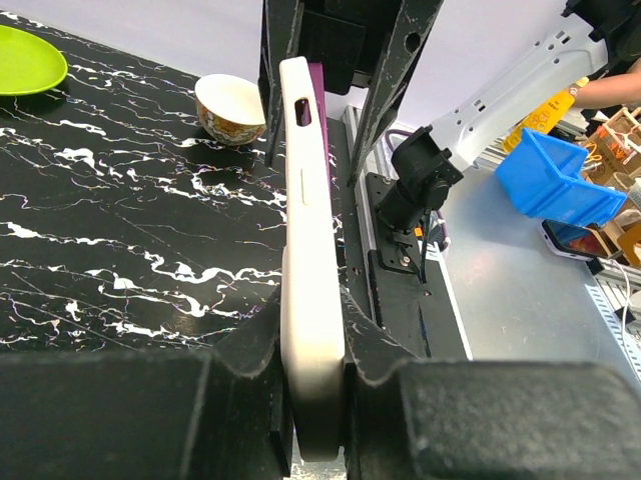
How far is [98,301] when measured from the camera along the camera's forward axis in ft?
1.204

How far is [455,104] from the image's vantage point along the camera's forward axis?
0.838 metres

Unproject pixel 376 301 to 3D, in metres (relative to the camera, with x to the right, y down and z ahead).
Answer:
(0.070, 0.075, 0.507)

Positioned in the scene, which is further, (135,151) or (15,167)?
(135,151)

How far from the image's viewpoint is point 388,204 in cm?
57.9

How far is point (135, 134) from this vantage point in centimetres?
52.0

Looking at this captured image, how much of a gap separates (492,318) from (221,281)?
15.52 inches

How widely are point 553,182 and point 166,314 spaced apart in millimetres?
717

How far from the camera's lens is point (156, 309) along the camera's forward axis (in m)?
0.384

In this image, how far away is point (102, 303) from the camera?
1.204ft

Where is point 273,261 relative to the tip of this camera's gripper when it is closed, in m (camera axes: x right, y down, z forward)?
(-0.057, 0.003, 0.330)

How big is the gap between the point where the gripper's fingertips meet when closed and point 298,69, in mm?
91

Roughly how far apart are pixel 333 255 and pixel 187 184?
1.479ft

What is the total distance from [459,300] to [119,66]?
625mm

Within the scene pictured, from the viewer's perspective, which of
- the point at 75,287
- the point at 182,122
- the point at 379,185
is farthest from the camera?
the point at 379,185

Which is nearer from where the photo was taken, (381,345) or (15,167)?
(381,345)

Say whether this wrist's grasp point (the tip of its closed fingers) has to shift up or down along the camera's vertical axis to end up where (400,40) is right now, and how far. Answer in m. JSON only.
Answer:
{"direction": "up", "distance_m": 0.125}

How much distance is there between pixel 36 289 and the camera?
35.1cm

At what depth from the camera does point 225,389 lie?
43 millimetres

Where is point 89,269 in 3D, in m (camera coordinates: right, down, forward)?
(-0.230, 0.026, 0.383)

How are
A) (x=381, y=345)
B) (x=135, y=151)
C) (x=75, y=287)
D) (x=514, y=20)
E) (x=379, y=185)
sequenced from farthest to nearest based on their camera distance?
(x=514, y=20)
(x=379, y=185)
(x=135, y=151)
(x=75, y=287)
(x=381, y=345)

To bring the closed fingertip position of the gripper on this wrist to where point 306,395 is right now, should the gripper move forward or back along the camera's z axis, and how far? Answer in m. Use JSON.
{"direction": "back", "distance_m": 0.069}

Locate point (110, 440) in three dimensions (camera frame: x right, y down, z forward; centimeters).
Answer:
(-1.6, 1.5, 3.0)

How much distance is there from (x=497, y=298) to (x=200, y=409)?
0.639 m

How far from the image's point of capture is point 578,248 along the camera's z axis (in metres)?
0.779

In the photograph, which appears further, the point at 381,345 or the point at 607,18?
the point at 607,18

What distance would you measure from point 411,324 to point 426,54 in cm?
53.2
